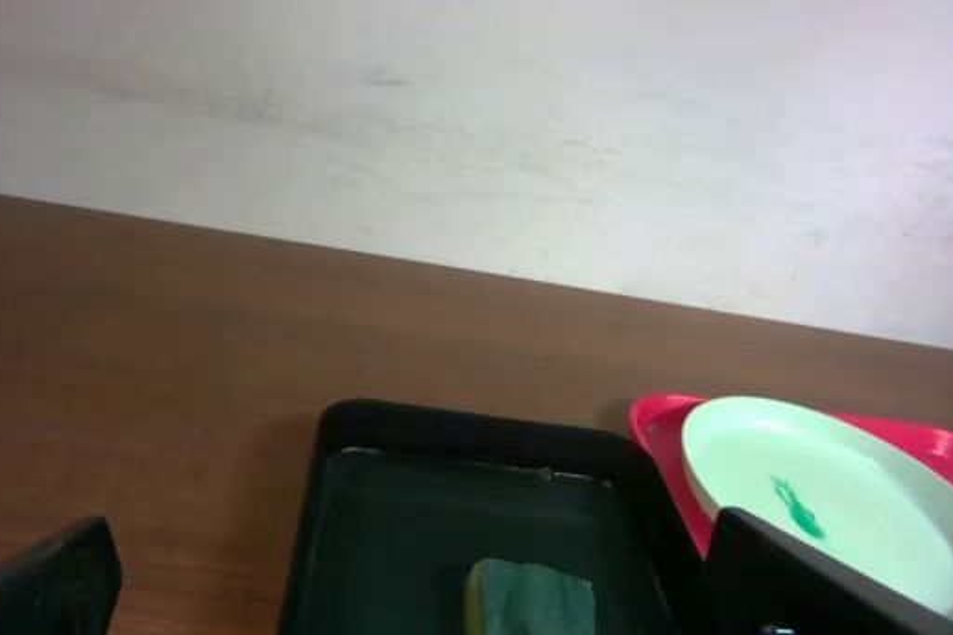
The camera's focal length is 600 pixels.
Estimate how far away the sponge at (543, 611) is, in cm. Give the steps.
Physical size ~ 5.8 cm
Edges: (464, 611), (593, 611)
Size in the image = 593 - 464 = 129 px
Distance from the camera = focal length * physical size / size in the image = 600 * 5.8 / 129 = 27.0 cm
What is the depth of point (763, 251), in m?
0.611
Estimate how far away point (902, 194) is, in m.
0.578
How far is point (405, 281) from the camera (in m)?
0.579
